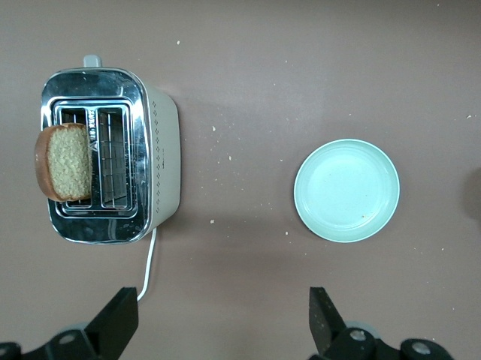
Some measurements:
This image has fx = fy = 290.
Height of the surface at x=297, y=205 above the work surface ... 1.8 centimetres
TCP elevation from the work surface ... 41.7 centimetres
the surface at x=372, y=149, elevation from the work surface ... 1.8 centimetres
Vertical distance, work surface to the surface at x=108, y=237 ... 18.2 centimetres
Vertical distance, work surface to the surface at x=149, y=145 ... 17.7 centimetres
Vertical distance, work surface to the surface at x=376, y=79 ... 0.0 centimetres
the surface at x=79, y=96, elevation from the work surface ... 18.4 centimetres
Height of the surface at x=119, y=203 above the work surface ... 17.3 centimetres
